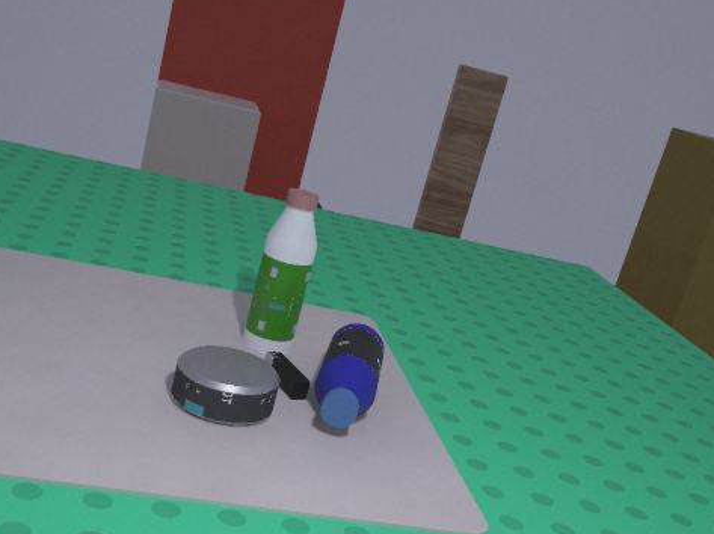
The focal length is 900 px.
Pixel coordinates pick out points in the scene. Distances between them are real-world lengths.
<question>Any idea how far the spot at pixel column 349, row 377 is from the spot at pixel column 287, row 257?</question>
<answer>Roughly 6.0 inches</answer>
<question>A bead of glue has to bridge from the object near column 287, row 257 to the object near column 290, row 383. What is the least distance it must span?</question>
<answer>Roughly 1.3 inches</answer>
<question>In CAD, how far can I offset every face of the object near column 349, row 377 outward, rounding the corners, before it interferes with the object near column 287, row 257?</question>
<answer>Roughly 1.5 inches</answer>
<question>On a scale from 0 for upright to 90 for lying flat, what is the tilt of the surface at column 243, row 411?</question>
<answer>Roughly 0 degrees</answer>
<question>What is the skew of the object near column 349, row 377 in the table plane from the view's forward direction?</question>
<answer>Roughly 2 degrees</answer>
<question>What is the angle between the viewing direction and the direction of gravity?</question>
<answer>Roughly 75 degrees</answer>
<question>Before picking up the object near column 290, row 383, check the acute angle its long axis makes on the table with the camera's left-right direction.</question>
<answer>Roughly 60 degrees</answer>
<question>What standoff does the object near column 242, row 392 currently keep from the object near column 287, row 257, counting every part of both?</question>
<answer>Roughly 3.5 inches</answer>
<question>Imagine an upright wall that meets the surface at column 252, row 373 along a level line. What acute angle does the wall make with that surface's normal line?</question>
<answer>Roughly 0 degrees</answer>
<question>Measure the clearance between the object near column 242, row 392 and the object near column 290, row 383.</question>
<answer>Roughly 1.0 inches</answer>
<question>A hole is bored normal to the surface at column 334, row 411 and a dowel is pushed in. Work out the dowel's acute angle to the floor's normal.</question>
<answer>Roughly 90 degrees</answer>
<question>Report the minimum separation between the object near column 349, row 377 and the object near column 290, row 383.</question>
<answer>Roughly 0.2 inches</answer>
